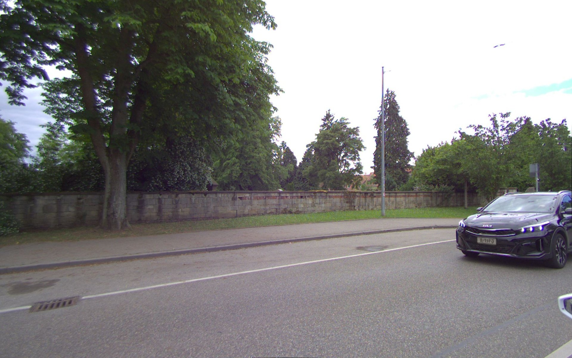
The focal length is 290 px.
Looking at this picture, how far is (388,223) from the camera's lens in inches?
512

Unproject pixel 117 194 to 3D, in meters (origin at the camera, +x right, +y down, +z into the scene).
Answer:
(-6.19, 0.47, 10.63)

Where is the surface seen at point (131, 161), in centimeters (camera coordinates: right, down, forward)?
(-662, -80, 1241)

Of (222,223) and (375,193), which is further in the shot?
(375,193)

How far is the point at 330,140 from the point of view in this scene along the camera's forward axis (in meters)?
50.5

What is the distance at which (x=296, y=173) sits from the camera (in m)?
69.3

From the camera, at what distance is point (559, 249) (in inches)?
230

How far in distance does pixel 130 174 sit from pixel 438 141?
29.2 m

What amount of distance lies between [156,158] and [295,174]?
5842 cm

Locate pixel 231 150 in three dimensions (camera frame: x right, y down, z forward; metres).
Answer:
(-7.02, -3.59, 35.99)

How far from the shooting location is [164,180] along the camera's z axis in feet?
46.0

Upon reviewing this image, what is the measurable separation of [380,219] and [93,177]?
515 inches

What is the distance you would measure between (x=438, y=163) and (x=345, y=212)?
11.4m

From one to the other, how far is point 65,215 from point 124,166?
2.75m

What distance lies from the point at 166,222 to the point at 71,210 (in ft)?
11.8

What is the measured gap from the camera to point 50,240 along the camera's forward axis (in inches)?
325

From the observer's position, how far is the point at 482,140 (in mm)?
18650

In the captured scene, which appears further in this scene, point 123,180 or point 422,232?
point 123,180

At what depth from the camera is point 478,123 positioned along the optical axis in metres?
18.6

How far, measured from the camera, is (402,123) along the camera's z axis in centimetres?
5374

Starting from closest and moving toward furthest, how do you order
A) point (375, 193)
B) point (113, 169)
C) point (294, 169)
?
point (113, 169), point (375, 193), point (294, 169)

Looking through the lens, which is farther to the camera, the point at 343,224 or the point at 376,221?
the point at 376,221

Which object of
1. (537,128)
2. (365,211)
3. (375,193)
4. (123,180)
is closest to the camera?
(123,180)
